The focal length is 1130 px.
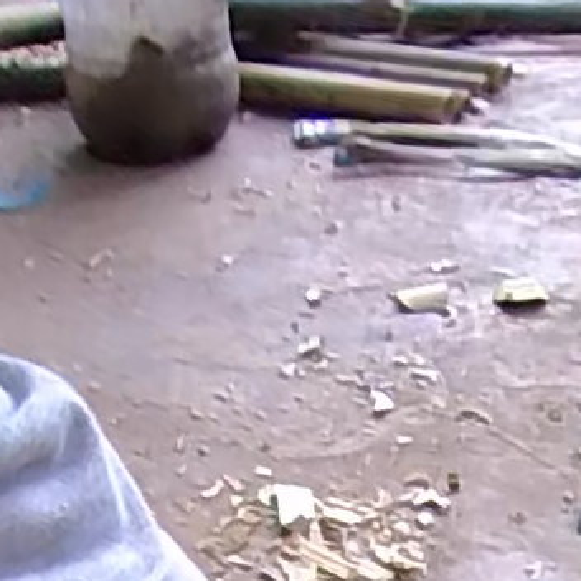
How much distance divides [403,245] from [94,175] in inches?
18.51

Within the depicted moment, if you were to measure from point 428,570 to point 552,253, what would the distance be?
527 mm

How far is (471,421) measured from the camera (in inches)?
37.25

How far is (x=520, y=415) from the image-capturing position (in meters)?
0.959

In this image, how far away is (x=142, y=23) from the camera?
137.7 cm

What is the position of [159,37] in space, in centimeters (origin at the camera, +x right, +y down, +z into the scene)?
(-16.4, -31.5, 142.2)

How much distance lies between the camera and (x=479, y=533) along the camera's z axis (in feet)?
2.692

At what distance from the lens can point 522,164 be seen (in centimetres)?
141.5

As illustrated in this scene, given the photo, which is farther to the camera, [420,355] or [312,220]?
[312,220]

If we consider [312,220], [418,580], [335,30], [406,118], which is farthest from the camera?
[335,30]

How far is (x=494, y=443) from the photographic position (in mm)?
924

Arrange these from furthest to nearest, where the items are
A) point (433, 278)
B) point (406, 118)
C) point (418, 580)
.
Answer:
point (406, 118) > point (433, 278) > point (418, 580)

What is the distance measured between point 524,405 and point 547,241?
1.061ft

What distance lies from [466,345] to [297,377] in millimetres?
161

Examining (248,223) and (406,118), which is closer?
(248,223)

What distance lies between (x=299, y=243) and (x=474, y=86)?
44.1cm

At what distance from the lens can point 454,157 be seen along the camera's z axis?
4.692 ft

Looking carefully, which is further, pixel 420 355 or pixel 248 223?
pixel 248 223

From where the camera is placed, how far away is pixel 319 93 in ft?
5.180

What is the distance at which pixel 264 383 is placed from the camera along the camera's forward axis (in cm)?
102.4

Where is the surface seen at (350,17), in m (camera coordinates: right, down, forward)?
(0.090, -0.411, 1.742)

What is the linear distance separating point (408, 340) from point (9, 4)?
40.72 inches

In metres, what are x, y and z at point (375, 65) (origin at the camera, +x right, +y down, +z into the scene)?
(0.128, -0.341, 1.752)
